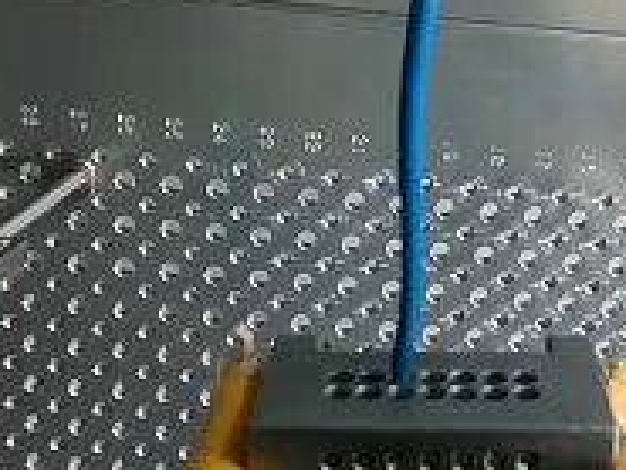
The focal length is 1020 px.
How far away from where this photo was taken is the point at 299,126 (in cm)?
44.0

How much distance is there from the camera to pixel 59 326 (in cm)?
47.8

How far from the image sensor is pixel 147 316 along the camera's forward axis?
47.1 cm

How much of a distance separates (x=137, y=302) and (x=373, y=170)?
0.123 meters

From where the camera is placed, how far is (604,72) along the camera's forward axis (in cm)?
42.1

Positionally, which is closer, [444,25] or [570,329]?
[444,25]

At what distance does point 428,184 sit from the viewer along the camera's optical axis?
1.461ft

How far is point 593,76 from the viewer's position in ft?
1.384

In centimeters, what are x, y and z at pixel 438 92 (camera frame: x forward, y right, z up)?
(43.0, 5.3, 6.0)

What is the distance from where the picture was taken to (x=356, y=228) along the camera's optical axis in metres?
0.451

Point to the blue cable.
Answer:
(421, 76)

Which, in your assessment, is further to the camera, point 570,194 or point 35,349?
point 35,349

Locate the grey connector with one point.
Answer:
(434, 407)

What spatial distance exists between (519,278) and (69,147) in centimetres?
20.4

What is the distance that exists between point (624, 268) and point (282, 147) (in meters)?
0.162

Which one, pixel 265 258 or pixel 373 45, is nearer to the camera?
pixel 373 45

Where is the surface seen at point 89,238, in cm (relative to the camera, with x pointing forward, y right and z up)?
(46.2, -9.8, -0.2)

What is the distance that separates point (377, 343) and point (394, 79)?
0.397 feet

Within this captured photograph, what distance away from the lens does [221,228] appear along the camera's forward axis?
1.501 ft
